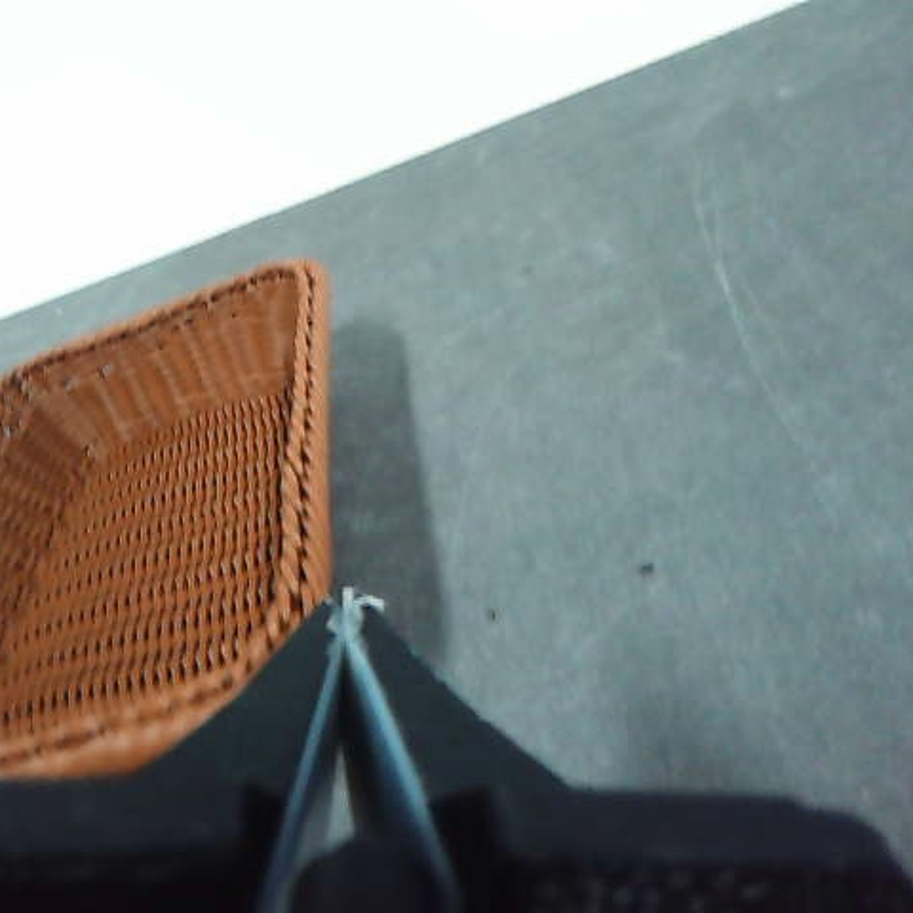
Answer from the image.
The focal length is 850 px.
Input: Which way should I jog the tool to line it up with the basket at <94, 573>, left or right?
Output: left
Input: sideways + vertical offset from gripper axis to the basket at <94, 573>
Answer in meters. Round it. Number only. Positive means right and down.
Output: [-0.11, 0.11]
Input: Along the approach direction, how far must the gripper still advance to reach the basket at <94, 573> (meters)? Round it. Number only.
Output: 0.22
